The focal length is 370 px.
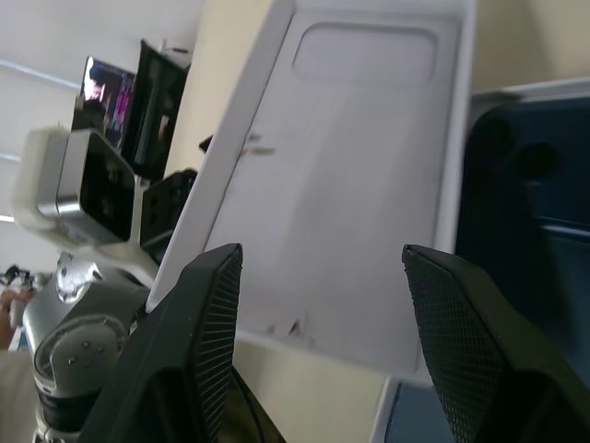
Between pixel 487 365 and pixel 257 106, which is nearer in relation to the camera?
pixel 487 365

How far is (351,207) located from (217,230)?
0.064 meters

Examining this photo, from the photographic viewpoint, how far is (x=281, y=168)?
17.2 centimetres

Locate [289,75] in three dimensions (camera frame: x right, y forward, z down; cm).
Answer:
(0.0, 19.7, -8.0)

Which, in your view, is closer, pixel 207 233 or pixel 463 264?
pixel 463 264

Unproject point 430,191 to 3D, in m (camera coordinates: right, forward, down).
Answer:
(0.058, 0.149, -0.012)

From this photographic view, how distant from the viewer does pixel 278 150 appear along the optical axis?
178 mm

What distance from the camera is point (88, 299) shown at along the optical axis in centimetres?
24.1

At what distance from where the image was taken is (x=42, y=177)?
0.149m

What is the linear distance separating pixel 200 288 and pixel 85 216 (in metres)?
0.107

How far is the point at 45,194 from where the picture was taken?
148 millimetres

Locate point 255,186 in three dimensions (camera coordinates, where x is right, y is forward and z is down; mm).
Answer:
(-16, 173, -16)

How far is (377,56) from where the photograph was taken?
0.184m

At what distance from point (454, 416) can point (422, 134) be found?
0.119 m

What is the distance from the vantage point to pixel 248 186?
17.5cm

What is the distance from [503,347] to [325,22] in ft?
0.654

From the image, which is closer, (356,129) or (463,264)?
(463,264)

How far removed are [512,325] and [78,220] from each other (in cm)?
15.8

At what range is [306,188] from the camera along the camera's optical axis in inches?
6.46

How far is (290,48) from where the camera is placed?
0.672 feet

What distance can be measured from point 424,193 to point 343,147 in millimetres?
42
